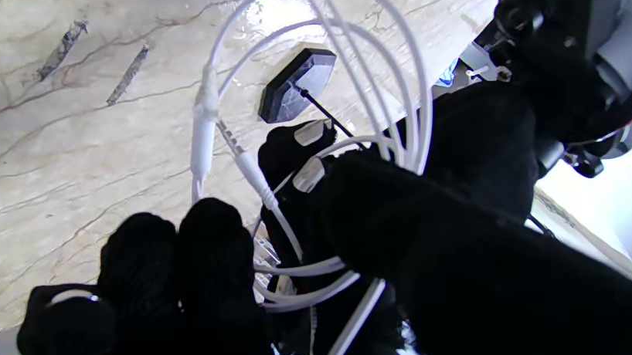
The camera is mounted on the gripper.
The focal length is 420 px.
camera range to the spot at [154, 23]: 25 centimeters
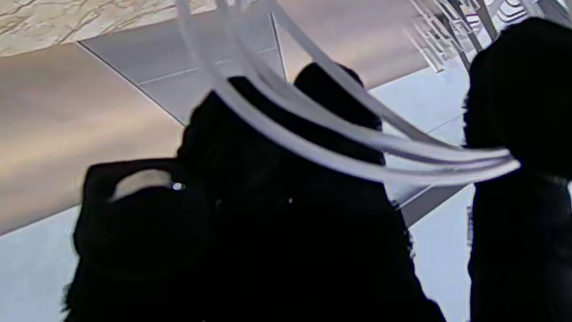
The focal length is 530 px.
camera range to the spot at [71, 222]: 48 centimeters
